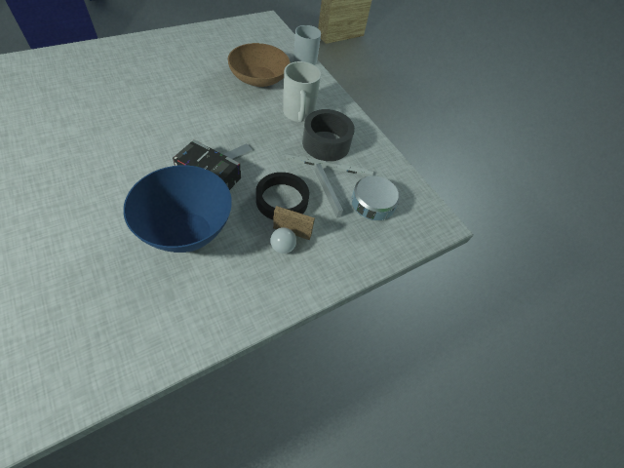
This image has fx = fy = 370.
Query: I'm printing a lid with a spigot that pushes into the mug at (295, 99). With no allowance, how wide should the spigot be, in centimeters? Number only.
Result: 6.8
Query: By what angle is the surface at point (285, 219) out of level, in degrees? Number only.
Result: 89
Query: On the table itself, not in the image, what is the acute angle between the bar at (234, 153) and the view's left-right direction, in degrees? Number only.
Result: 40
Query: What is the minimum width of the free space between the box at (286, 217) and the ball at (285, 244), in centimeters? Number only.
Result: 0.8
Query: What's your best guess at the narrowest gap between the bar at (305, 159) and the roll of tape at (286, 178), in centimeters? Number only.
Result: 5.4
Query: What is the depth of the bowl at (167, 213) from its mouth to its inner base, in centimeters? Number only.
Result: 7.6
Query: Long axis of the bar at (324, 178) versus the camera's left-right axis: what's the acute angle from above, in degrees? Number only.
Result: 70
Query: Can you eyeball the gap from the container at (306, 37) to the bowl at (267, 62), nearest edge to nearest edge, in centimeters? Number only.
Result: 4.3
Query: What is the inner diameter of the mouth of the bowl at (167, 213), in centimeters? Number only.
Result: 15.0
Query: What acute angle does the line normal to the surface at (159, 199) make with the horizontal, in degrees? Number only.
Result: 29
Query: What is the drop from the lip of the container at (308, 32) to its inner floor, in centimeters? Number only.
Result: 6.8
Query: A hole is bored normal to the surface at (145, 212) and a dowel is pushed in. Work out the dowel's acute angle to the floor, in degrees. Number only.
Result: 28
